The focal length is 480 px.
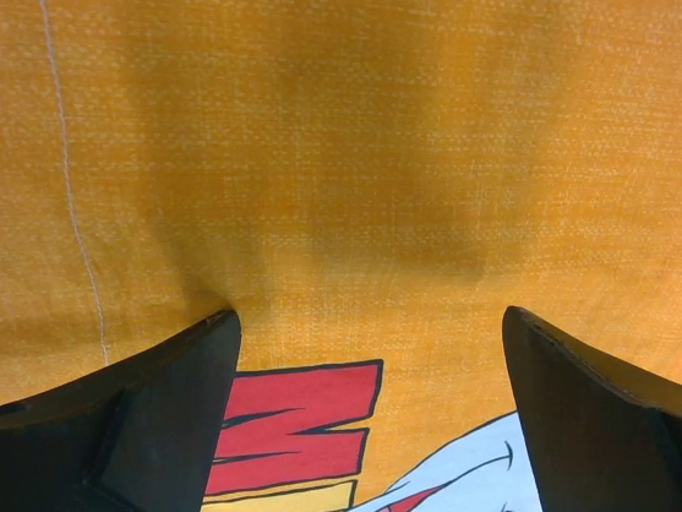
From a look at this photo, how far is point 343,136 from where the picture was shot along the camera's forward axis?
0.392 feet

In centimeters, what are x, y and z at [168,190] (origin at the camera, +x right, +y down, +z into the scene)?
(-4.2, -1.6, 11.8)

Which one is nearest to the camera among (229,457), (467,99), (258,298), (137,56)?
(137,56)

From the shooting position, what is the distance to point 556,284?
0.551 ft

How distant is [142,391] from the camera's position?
0.090 metres

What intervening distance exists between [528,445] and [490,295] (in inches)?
2.17

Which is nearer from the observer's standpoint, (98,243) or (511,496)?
(98,243)

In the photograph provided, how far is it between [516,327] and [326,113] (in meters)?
0.078

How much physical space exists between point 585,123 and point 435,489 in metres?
0.192

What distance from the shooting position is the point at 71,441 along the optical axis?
7.0cm

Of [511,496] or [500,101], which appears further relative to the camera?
[511,496]

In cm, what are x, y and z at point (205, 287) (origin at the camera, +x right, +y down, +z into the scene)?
(-3.8, 0.9, 13.7)

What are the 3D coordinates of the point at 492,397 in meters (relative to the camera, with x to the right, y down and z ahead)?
(0.065, 0.061, 0.202)

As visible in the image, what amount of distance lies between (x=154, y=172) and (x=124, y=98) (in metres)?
0.018

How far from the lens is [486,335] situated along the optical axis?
176mm

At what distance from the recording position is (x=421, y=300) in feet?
0.520

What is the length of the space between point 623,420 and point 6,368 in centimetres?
15.4

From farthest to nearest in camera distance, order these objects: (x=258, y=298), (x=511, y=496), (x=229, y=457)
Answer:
(x=511, y=496) → (x=229, y=457) → (x=258, y=298)

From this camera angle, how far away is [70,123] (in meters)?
0.105

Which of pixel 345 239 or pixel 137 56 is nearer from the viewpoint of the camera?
pixel 137 56

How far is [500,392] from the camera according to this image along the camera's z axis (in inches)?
7.91

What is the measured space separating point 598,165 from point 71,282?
15.3cm

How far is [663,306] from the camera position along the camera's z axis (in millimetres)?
190
